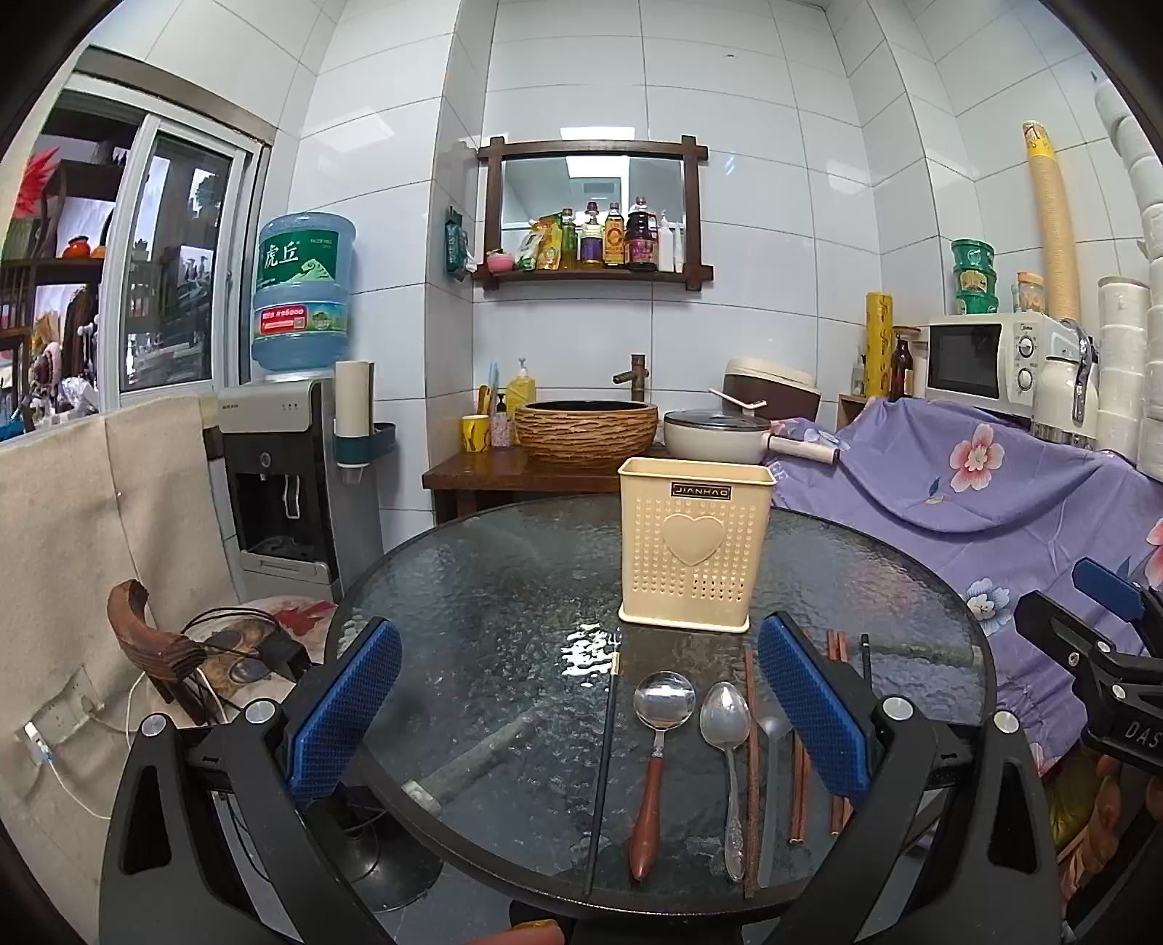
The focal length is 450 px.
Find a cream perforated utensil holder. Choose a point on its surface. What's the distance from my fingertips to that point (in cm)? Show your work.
Where the fingertips would meet: at (580, 605), depth ≈ 13.1 cm
Cream perforated utensil holder: at (692, 520), depth ≈ 39.2 cm
Ahead = object depth - fingertip depth = 39.2 - 13.1 = 26.1 cm
Right of the fingertips ≈ 10.0 cm
Down from the fingertips ≈ -0.7 cm
Distance = √(ahead² + right² + down²) = √(26.1² + 10.0² + (-0.7)²) = 28.0 cm
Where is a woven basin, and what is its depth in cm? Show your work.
Pixel: (554, 431)
Edges: (517, 432), (655, 432)
Apparent size = 655 - 517 = 138 px
Physical size ≈ 35.2 cm
Depth = focal length · physical size / apparent size = 450 · 35.2 / 138 = 114.8 cm
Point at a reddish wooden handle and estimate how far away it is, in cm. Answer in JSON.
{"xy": [644, 841], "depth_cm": 19.0}
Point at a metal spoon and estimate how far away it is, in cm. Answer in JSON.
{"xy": [725, 720], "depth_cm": 27.6}
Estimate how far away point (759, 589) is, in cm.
49.6
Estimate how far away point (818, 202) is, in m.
1.21
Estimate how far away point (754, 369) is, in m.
1.19
